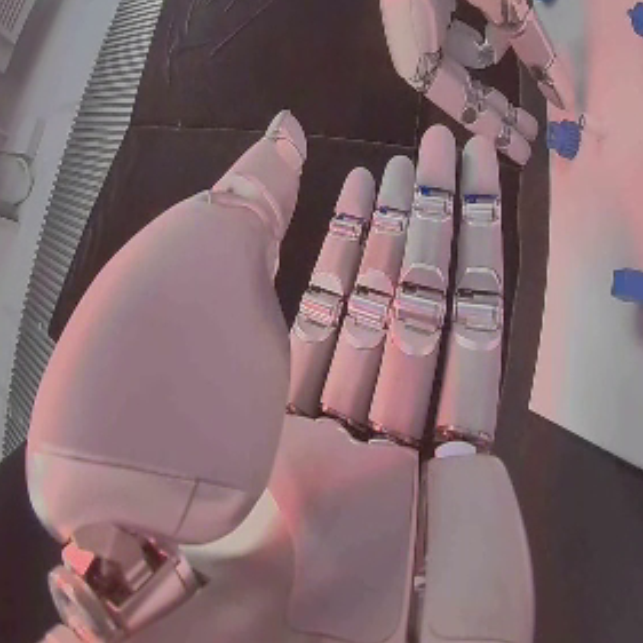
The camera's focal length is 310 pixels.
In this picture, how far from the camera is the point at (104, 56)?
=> 95.5 cm
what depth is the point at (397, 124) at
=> 64.7 cm
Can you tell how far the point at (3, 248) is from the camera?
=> 101.9 cm
